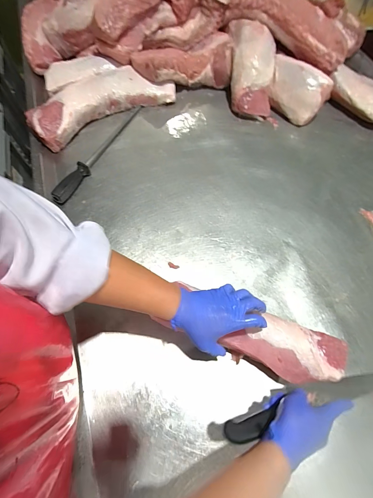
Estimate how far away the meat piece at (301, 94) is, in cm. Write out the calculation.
Edges: (275, 59), (333, 87)
Real span ≈ 19.9 cm
Span in the image = √((333 − 275)² + (87 − 59)²) = 64 px
Focal length ≈ 260 px
Depth = focal length × real span / span in the image = 260 × 19.9 / 64 = 80.8 cm
